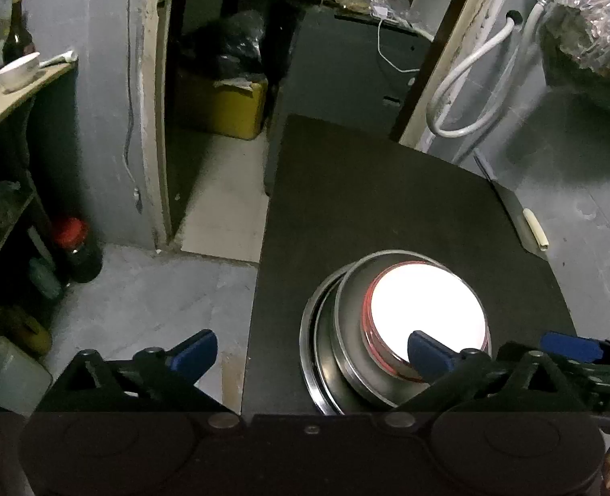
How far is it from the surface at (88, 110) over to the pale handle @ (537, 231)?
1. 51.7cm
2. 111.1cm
2. 111.1cm
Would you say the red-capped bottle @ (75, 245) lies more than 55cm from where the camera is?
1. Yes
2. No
1. Yes
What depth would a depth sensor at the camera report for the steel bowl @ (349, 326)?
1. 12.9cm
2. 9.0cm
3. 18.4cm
3. 18.4cm
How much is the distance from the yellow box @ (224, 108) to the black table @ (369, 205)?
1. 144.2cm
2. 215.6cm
1. 144.2cm
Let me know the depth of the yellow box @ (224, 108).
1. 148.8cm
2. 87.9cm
1. 148.8cm
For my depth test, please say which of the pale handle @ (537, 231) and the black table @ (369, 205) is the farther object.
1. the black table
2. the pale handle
2. the pale handle
